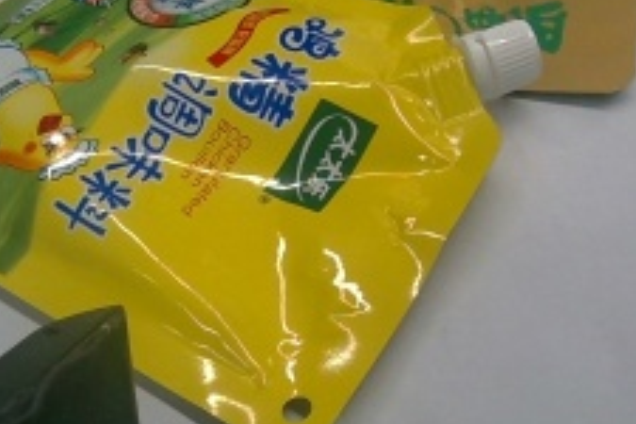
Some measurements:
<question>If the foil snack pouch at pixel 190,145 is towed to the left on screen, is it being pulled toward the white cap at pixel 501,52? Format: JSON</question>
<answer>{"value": "no"}</answer>
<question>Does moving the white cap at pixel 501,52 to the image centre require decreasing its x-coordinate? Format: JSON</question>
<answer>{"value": "yes"}</answer>
